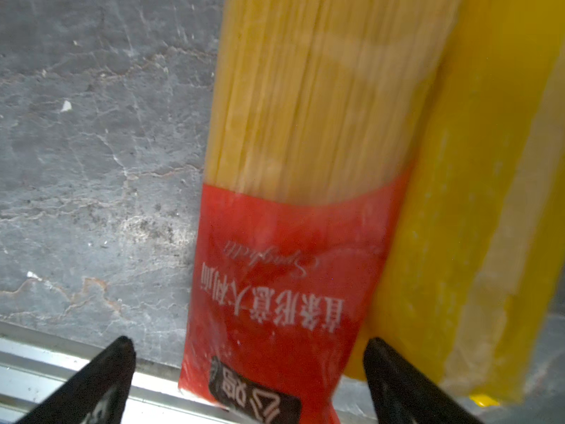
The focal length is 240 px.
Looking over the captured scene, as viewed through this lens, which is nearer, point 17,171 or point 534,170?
point 534,170

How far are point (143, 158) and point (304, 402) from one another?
0.400 feet

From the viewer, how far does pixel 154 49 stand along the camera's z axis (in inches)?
4.08

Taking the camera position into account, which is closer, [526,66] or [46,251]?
[526,66]

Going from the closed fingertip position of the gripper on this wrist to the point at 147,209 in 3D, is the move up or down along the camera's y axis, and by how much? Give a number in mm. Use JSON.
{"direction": "up", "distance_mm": 52}

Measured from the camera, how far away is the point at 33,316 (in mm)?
123

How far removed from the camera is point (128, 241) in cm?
11.9

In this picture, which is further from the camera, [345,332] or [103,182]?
[103,182]

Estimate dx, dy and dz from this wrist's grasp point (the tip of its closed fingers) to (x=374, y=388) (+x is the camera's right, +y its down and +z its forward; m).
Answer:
(0.046, 0.012, 0.001)

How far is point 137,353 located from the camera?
0.132 metres

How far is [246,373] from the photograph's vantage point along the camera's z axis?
8.7 centimetres

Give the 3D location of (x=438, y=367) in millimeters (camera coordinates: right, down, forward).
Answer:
(53, 50, 90)

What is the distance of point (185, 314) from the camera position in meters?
0.130

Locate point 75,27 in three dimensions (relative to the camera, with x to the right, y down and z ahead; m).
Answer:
(-0.096, -0.080, 0.099)

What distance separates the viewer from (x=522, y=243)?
8.5 cm

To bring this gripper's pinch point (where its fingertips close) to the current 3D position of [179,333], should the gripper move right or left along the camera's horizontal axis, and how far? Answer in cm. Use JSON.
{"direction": "left", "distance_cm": 4.9}

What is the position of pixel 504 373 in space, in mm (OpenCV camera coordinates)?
(74, 51, 90)

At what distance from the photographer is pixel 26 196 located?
11.0 cm

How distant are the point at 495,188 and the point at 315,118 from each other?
0.061 metres

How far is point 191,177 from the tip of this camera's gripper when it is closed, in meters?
0.079

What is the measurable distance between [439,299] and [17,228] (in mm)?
202

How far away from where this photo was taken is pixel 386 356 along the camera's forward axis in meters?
0.089

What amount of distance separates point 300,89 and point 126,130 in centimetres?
8.7

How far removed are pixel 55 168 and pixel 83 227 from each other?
0.102 ft

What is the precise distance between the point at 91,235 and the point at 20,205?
40 mm
